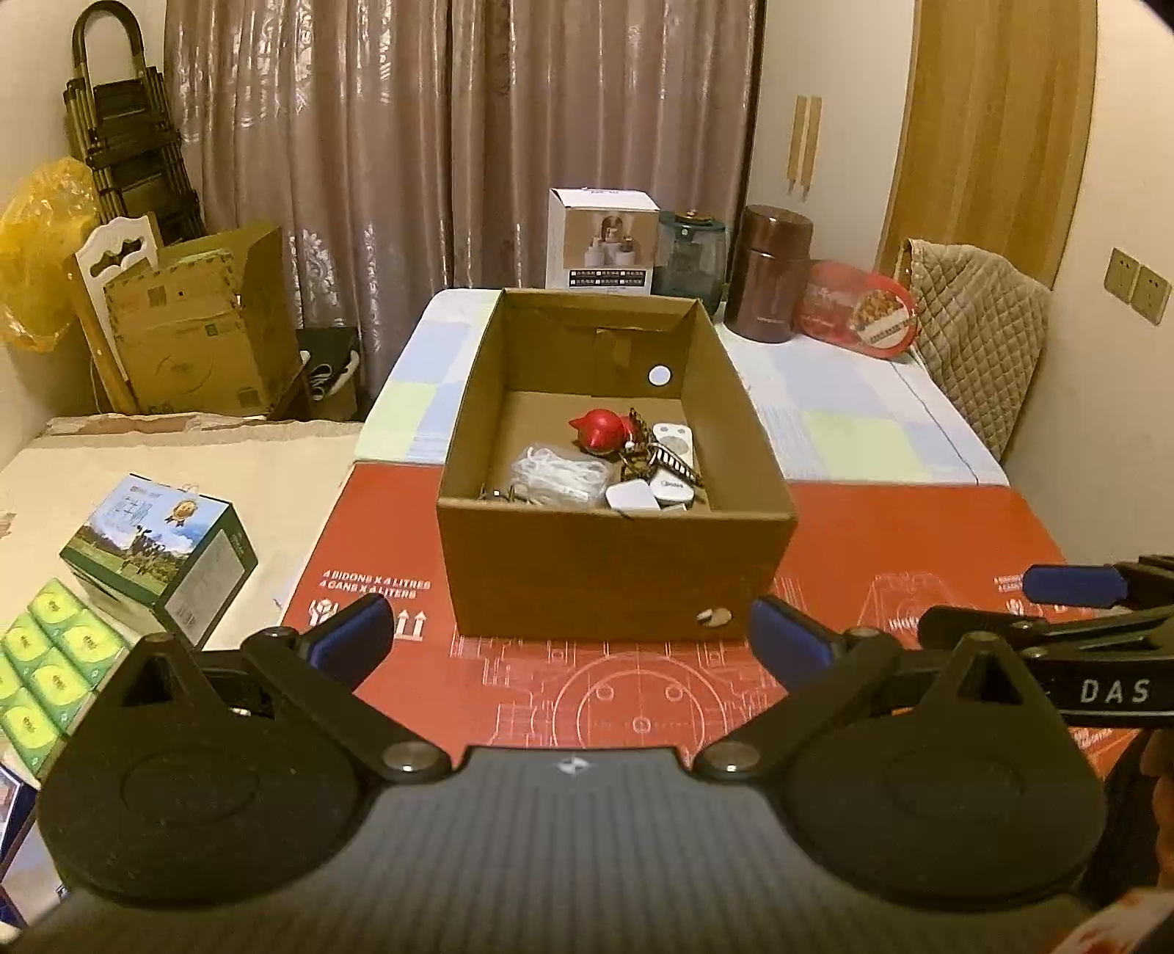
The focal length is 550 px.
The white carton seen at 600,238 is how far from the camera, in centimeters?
around 69.3 cm
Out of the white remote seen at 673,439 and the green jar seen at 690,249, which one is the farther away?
the green jar
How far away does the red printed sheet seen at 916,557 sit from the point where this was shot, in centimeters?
around 45.2 cm
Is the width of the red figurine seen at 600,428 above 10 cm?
no
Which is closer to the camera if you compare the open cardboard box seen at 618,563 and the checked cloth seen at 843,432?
the open cardboard box
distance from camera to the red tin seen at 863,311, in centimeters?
around 75.6 cm
